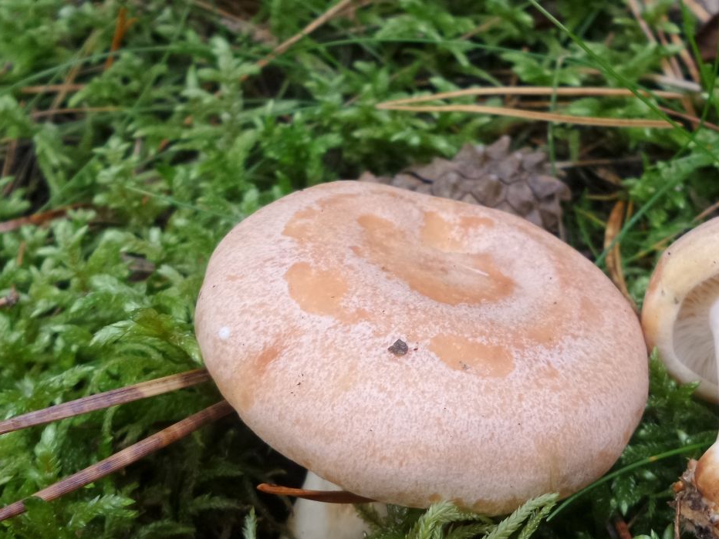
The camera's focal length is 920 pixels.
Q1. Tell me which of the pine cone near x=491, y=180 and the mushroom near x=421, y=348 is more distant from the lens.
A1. The pine cone is more distant.

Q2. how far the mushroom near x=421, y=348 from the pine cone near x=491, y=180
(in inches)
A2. approx 3.3in

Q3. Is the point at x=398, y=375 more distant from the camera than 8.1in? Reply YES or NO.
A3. NO

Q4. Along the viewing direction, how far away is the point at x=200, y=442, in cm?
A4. Depth: 17.0cm.

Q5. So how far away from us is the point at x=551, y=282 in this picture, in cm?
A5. Roughly 16.2cm.

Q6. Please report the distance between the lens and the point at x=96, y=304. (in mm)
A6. 184mm, roughly.

